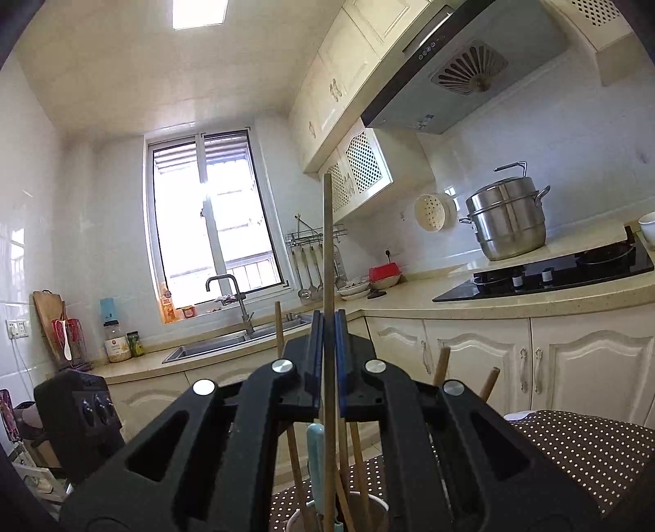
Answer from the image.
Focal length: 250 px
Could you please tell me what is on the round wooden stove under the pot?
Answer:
The stove is actually a flat black hob set into the worktop, rather than a round wooden one.
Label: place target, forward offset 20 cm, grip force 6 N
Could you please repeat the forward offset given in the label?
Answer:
20 cm
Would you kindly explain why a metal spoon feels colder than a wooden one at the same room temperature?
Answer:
Metal conducts heat away from your hand faster than wood does, so it feels colder.
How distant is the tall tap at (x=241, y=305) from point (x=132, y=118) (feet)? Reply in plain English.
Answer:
Going straight from point (x=132, y=118) to the tall tap at (x=241, y=305) covers 5.0 ft.
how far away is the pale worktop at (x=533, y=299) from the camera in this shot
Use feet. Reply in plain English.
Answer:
The image puts the pale worktop at (x=533, y=299) at a depth of 1.5 ft.
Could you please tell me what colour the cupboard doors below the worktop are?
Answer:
The cupboard doors are cream.
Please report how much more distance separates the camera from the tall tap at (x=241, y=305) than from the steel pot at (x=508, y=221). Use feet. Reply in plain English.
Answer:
The difference in camera distance, the tall tap at (x=241, y=305) minus the steel pot at (x=508, y=221), is 2.4 ft.
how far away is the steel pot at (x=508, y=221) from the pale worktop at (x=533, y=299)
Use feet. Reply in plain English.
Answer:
distance from the pale worktop at (x=533, y=299) to the steel pot at (x=508, y=221) is roughly 1.0 ft
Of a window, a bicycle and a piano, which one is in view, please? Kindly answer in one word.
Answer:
Window
